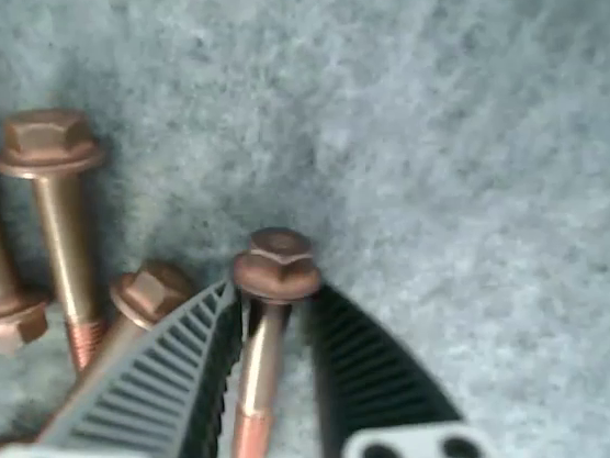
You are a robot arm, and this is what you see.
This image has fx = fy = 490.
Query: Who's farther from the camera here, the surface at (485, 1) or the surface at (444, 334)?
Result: the surface at (444, 334)
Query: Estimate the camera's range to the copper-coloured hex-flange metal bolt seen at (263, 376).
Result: 120 millimetres
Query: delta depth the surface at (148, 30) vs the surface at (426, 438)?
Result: 38 millimetres
